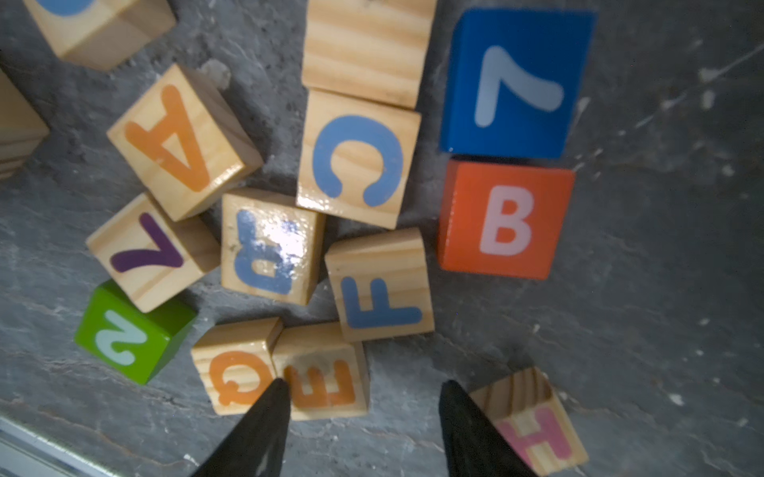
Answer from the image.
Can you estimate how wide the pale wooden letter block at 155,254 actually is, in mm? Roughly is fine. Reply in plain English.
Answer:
I'd say 33 mm.
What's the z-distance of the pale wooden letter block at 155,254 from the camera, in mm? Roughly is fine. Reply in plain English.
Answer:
I'd estimate 86 mm.
